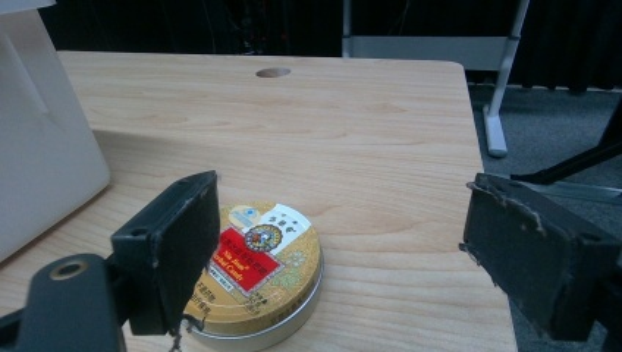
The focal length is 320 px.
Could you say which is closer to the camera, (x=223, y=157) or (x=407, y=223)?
(x=407, y=223)

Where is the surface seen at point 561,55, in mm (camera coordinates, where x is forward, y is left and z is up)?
(1743, -1381, 665)

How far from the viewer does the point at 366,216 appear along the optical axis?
194 millimetres

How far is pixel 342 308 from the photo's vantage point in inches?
5.66

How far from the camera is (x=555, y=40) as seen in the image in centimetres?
171.8

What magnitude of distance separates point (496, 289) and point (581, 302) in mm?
94

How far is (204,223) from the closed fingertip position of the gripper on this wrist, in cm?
4.6

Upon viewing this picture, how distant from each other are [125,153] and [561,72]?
2253 millimetres

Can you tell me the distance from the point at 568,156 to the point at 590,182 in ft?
0.607

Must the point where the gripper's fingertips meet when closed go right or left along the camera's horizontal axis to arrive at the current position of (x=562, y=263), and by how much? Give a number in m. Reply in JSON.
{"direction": "right", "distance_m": 0.041}

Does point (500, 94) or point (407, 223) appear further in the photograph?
point (500, 94)

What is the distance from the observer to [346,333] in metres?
0.134

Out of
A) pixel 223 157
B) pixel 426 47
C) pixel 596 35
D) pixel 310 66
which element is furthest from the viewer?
pixel 596 35

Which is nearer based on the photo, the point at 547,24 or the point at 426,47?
the point at 426,47

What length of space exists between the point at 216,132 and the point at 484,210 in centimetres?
25.8

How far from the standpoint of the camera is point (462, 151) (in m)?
0.251

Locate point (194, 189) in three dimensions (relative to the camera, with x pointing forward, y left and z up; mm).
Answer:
(83, 30, -4)

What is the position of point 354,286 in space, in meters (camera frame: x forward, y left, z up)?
(0.153, -0.021, -0.053)

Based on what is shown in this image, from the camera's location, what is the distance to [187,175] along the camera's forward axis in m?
0.241

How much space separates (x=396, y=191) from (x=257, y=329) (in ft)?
0.423

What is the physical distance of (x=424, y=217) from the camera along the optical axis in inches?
7.50

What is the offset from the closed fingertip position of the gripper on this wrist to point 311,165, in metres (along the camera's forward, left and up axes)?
(0.132, 0.008, 0.015)

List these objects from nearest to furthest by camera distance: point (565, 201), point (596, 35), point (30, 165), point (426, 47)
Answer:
point (30, 165) → point (565, 201) → point (426, 47) → point (596, 35)

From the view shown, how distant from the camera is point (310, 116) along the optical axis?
31.8 centimetres

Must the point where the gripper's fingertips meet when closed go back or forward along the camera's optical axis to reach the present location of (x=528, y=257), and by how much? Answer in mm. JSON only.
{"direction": "back", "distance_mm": 41}

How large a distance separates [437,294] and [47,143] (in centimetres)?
22.7

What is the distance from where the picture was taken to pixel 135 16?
174.0 centimetres
